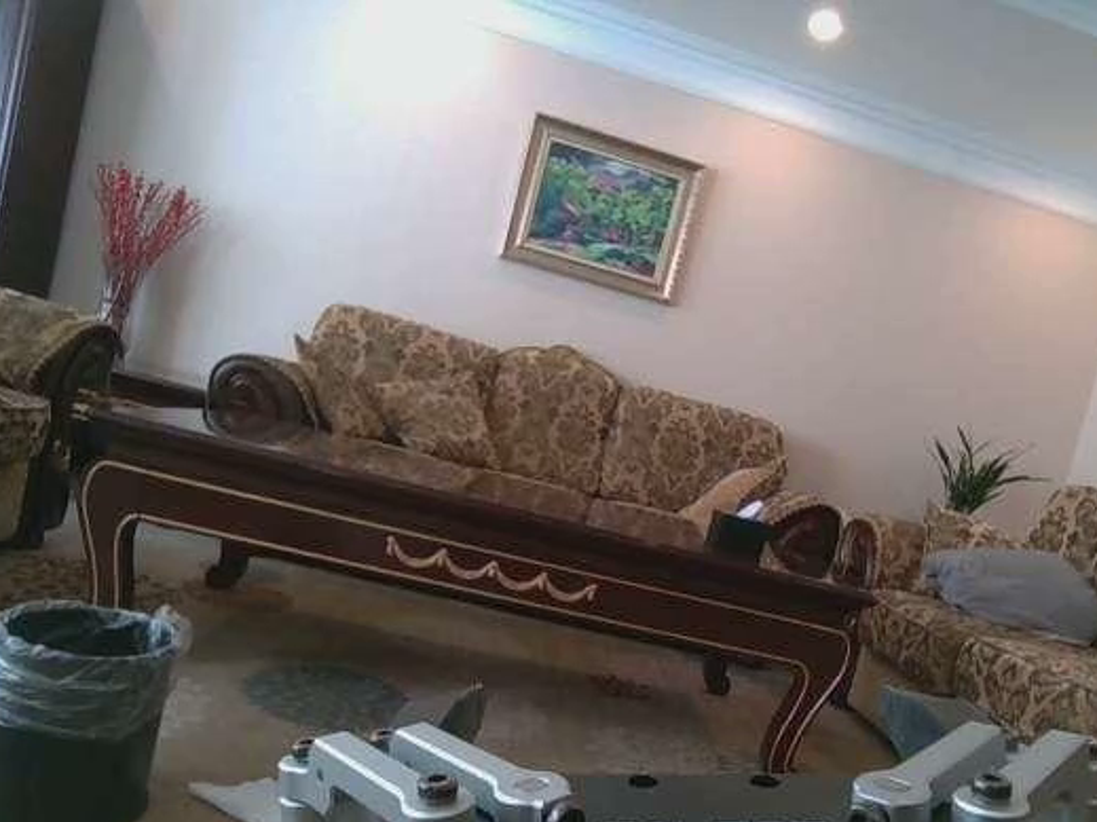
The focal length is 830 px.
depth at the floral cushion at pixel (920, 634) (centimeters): 227
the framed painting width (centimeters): 77
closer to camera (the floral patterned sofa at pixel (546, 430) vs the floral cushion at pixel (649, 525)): floral cushion
